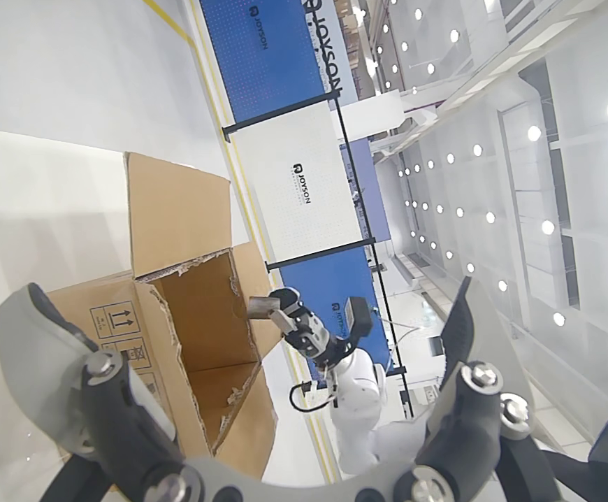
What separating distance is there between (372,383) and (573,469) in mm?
335

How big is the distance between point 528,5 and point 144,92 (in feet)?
16.98

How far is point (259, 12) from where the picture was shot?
9.858 ft

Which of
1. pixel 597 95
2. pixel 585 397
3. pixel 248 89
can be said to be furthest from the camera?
pixel 585 397

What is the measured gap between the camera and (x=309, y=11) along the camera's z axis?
3008 millimetres

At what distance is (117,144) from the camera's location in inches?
63.14

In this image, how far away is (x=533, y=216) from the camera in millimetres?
5212

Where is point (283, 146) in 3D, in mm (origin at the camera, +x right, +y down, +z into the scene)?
(-192, -970, 3157)

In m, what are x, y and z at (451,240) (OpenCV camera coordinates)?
(3.266, -0.225, 7.430)

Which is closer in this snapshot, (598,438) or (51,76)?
(598,438)

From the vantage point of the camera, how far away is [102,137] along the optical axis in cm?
150.9

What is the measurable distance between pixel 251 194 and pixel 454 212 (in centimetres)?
547.9

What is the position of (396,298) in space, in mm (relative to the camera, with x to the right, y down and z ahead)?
(1837, 937, 6617)

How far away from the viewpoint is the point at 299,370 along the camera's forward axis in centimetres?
372.9

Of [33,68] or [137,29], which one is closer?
[33,68]

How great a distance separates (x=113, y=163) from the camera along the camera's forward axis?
584mm

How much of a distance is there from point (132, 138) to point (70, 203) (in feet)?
4.88

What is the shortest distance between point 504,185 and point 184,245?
20.690 ft

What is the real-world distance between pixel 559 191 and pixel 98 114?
219.50 inches

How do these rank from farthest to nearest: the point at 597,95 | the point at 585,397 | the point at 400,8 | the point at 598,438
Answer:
the point at 400,8 > the point at 585,397 > the point at 597,95 > the point at 598,438

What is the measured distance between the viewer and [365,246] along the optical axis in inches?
130.83

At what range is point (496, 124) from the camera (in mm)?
5505

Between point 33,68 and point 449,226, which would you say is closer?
point 33,68
